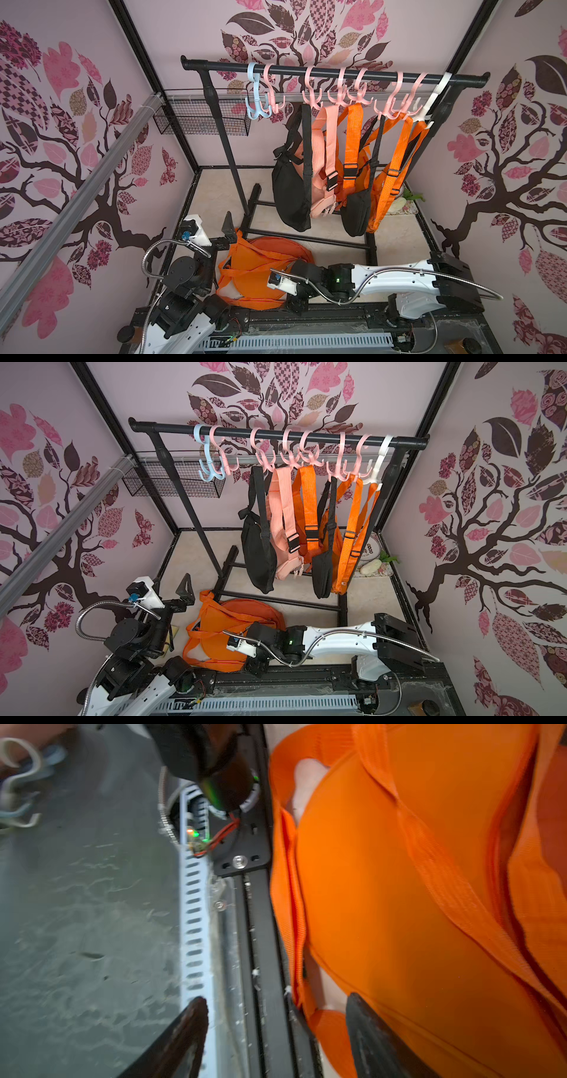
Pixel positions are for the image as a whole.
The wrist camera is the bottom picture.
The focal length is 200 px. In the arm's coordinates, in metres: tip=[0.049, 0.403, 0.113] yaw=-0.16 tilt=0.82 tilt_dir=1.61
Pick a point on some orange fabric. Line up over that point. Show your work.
Orange fabric: at (398, 876)
Going straight down, the gripper lands at: (295, 992)
Error right in the image ≈ 0.090 m
Error up in the image ≈ 0.087 m
Image right, in the arm's axes = (cos(yaw), sin(yaw)) = (cos(-0.16), sin(-0.16)) = (0.987, -0.159)
Image up, in the arm's axes = (-sin(yaw), cos(yaw)) = (0.159, 0.987)
Move = error right × image right + error up × image up = 0.090 × (0.987, -0.159) + 0.087 × (0.159, 0.987) = (0.103, 0.072) m
Target = tip + move = (0.049, 0.403) + (0.103, 0.072) = (0.152, 0.475) m
Length of the move = √(0.103² + 0.072²) = 0.126 m
Lined up before moving (within 0.02 m)? 0.126 ≥ 0.02, so no
